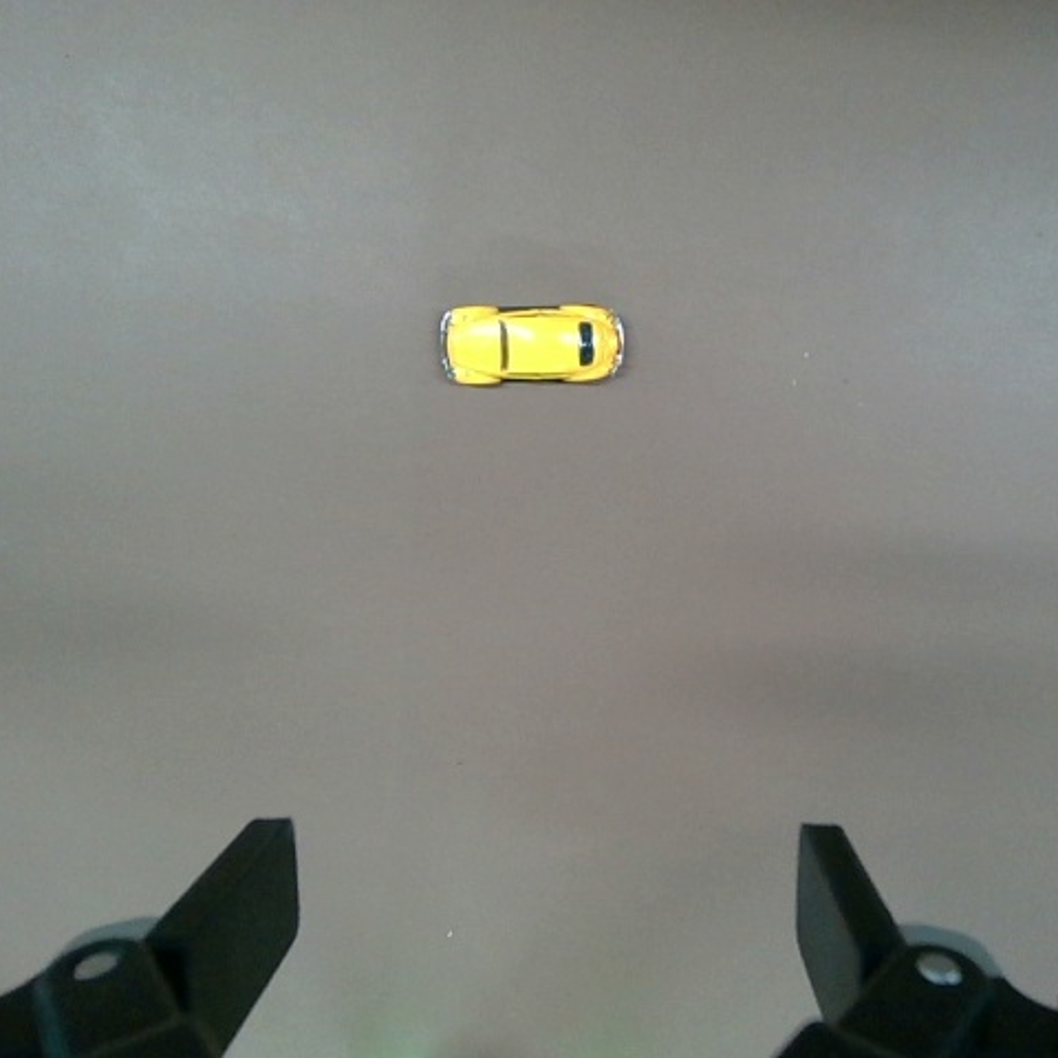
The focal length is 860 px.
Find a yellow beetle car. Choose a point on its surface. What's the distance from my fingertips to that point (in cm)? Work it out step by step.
Where the fingertips would meet: pixel (555, 843), depth ≈ 16.4 cm
Yellow beetle car: pixel (490, 342), depth ≈ 51.6 cm
Forward = object depth - fingertip depth = 51.6 - 16.4 = 35.2 cm
Right of the fingertips ≈ -6.2 cm
Down from the fingertips ≈ -17.5 cm
Distance = √(forward² + right² + down²) = √(35.2² + (-6.2)² + (-17.5)²) = 39.8 cm
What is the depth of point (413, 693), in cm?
59.1
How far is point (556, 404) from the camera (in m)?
0.55
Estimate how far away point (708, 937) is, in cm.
63.9
